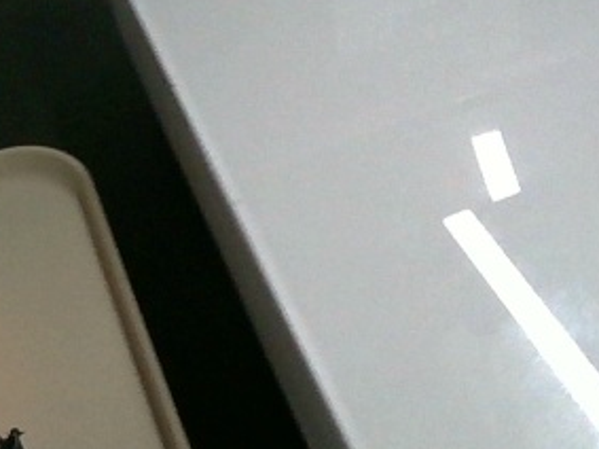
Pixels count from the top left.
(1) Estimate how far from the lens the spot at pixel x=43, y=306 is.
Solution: 30.3 centimetres
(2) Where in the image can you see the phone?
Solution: not visible
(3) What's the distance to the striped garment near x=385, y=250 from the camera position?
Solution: not in this picture
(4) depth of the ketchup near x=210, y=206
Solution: not in frame
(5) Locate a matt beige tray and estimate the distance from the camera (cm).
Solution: x=115, y=439, 26.7 centimetres
